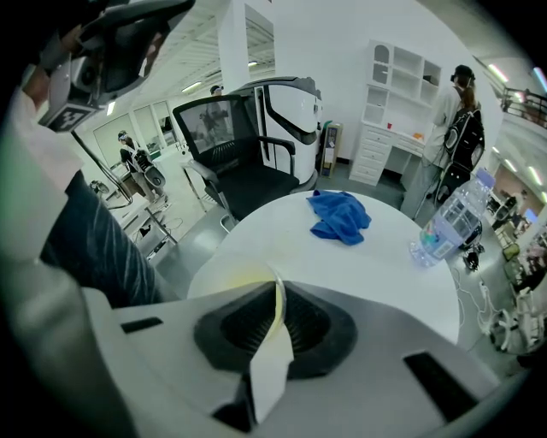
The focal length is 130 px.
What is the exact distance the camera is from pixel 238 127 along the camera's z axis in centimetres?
75.9

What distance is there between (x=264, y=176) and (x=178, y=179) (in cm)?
270.7

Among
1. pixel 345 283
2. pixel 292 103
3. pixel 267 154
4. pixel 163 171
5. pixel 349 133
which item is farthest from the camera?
pixel 163 171

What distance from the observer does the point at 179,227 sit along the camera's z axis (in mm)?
1450

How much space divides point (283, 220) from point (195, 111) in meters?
0.871

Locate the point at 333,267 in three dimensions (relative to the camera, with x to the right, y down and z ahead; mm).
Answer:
(86, 79, 186)

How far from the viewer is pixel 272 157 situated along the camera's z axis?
0.967 metres

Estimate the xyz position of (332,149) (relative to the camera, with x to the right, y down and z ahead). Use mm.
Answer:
(637, -806, 1352)

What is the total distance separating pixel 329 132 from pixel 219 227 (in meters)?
1.566

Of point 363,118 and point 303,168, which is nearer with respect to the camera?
point 303,168

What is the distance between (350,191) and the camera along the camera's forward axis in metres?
1.426

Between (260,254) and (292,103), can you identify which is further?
(292,103)

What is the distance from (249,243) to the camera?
227 mm

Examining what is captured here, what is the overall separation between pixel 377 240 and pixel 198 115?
39.84 inches

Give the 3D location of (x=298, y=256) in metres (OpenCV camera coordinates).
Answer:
(0.032, 0.064, 0.205)

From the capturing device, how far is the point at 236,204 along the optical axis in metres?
0.646

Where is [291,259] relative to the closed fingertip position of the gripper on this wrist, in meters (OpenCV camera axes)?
(0.028, 0.015, 0.095)

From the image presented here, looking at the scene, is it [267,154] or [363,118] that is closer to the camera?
[267,154]

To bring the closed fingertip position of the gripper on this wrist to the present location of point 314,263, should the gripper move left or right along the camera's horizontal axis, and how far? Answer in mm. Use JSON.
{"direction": "right", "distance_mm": 63}

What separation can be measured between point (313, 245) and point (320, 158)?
1661 mm

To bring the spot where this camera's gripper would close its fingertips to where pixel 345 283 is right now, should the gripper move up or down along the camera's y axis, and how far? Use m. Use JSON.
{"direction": "down", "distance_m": 0.045}

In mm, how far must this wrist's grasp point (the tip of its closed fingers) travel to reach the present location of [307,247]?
123

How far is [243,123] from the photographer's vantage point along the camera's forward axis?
77.1cm

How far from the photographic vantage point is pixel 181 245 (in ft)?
3.467

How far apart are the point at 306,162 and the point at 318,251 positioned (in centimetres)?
97.3

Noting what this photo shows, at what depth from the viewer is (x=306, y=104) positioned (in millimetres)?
710

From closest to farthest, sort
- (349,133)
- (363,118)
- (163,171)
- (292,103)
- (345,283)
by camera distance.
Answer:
(345,283), (292,103), (363,118), (349,133), (163,171)
